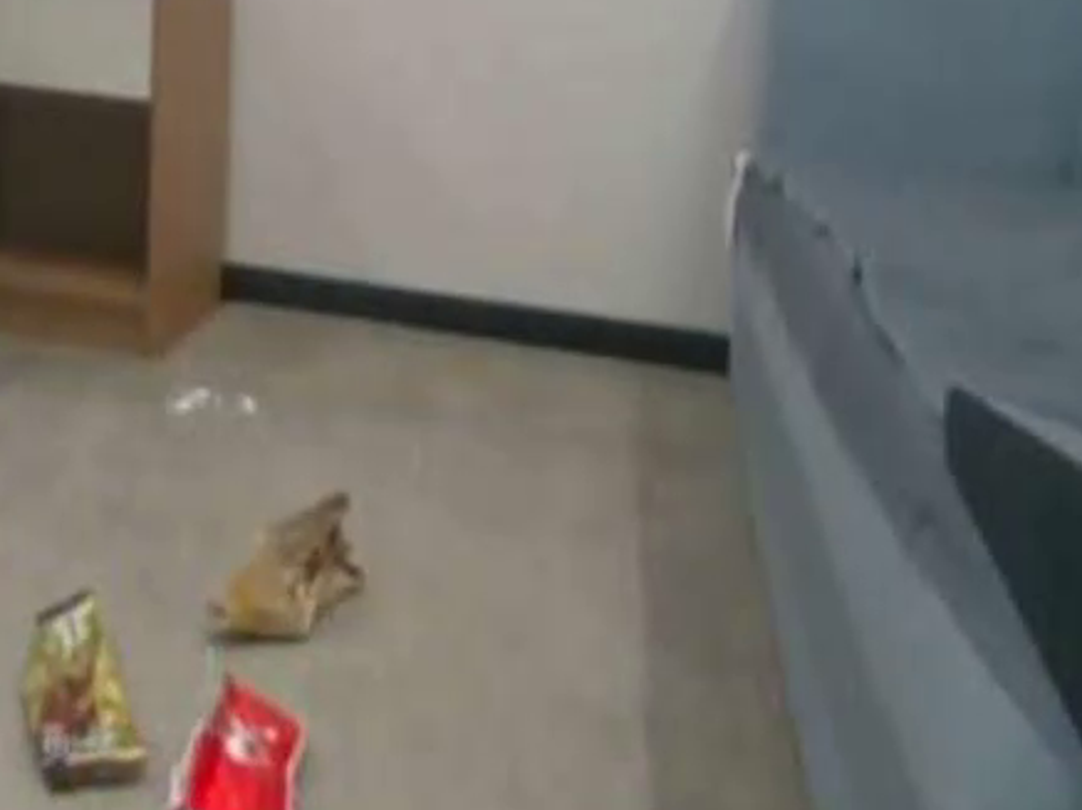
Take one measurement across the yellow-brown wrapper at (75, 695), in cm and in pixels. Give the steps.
Physical span ≈ 7.5 cm
Edge pixels: (26, 711), (123, 681)
Span in pixels = √((123 − 26)² + (711 − 681)²) = 102 px
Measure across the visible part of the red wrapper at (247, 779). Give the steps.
Physical span ≈ 8.5 cm
Edge pixels: (188, 744), (293, 806)
Span in pixels = √((293 − 188)² + (806 − 744)²) = 122 px
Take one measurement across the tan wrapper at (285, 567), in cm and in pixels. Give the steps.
Physical span ≈ 8.6 cm
Edge pixels: (260, 539), (326, 613)
Span in pixels = √((326 − 260)² + (613 − 539)²) = 99 px
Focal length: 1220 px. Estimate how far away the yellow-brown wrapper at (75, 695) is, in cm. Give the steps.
Distance = focal length × physical span / span in pixels = 1220 × 7.5 / 102 = 89.7 cm
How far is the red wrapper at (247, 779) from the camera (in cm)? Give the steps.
Distance = focal length × physical span / span in pixels = 1220 × 8.5 / 122 = 85.0 cm
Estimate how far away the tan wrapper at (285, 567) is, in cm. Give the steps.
Distance = focal length × physical span / span in pixels = 1220 × 8.6 / 99 = 106.0 cm
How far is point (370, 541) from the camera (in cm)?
127.6
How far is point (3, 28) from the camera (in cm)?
169.9
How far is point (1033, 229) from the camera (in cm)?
109.6
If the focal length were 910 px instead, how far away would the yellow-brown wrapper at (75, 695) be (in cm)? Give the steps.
Distance = focal length × physical span / span in pixels = 910 × 7.5 / 102 = 66.9 cm
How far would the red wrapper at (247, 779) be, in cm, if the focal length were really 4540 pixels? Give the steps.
Distance = focal length × physical span / span in pixels = 4540 × 8.5 / 122 = 316.3 cm
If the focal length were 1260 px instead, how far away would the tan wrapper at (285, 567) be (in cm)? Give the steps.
Distance = focal length × physical span / span in pixels = 1260 × 8.6 / 99 = 109.5 cm
